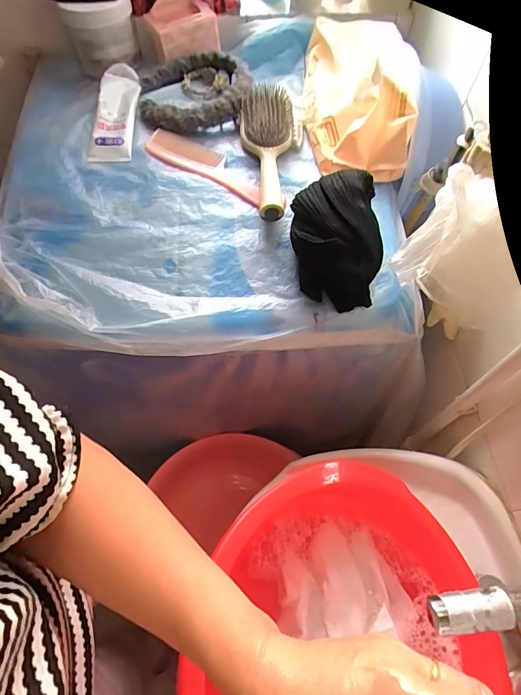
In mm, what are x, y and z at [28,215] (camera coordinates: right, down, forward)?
(-290, -165, 505)

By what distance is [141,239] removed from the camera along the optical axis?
0.50m

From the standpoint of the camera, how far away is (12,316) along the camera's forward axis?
469 millimetres

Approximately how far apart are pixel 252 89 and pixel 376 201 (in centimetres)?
23.4

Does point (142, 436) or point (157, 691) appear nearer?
point (142, 436)

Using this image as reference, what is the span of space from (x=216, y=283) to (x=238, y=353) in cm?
8.8

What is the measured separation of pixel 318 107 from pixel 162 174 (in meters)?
0.23

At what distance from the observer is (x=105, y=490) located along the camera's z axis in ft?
0.89

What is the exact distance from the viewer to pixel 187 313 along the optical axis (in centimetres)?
46.4

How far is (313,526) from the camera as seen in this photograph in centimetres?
51.8

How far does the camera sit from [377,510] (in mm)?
506

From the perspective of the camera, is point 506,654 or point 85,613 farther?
point 506,654

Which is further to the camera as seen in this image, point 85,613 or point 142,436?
point 142,436

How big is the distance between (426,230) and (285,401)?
353 millimetres

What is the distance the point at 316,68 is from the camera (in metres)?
0.59

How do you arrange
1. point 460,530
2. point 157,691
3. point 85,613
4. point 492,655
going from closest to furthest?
point 85,613 < point 492,655 < point 460,530 < point 157,691

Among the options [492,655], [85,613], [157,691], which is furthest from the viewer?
[157,691]

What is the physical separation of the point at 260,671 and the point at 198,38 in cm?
73.5

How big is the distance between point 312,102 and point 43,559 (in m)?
0.59

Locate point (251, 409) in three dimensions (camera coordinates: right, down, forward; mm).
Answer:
(-15, 106, 693)

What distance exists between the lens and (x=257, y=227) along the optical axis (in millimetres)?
508

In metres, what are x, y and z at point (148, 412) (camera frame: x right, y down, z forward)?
(-0.179, 0.105, 0.649)

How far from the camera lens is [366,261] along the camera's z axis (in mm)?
423
